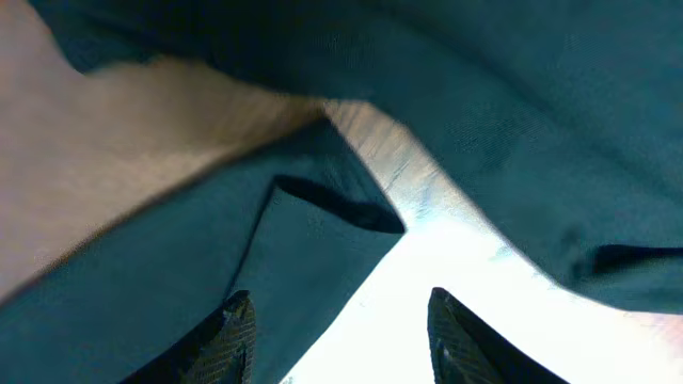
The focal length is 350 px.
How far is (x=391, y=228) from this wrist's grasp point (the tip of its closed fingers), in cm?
7.6

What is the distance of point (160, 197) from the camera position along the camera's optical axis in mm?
154

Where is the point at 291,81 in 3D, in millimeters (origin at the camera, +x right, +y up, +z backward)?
(-20, 46, -146)

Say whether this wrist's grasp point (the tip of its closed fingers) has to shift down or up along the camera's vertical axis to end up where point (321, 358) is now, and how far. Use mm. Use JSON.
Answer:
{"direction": "down", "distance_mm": 52}

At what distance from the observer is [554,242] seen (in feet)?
0.560

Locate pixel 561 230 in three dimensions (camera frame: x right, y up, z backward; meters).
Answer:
(0.110, -0.020, -0.169)

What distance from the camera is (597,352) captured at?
7.44 inches

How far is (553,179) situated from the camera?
164 mm

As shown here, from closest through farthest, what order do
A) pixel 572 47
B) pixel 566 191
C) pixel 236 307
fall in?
pixel 236 307 → pixel 572 47 → pixel 566 191

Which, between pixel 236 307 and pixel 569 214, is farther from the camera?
pixel 569 214

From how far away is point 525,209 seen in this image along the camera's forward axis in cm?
16.6

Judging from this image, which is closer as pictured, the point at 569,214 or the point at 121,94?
the point at 121,94

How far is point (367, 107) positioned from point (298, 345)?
0.120 meters

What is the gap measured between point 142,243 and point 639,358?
0.269 m

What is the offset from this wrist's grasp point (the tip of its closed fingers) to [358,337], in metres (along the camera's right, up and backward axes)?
(0.010, -0.040, -0.081)

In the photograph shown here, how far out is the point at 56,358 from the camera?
0.545 ft

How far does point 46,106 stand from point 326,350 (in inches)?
6.59

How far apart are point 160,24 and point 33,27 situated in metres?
0.051

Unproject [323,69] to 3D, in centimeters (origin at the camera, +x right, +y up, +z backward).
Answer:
(-0.6, 5.1, -14.6)

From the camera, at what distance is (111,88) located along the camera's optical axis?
0.469 ft

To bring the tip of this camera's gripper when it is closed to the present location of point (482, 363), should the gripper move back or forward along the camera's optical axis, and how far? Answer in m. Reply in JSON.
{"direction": "back", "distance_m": 0.033}

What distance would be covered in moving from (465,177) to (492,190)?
0.015 meters

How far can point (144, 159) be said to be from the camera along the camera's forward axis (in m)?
0.150

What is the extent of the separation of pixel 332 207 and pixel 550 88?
4.30 inches

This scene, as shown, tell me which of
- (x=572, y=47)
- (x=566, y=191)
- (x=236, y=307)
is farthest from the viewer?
(x=566, y=191)

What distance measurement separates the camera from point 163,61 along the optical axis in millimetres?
142
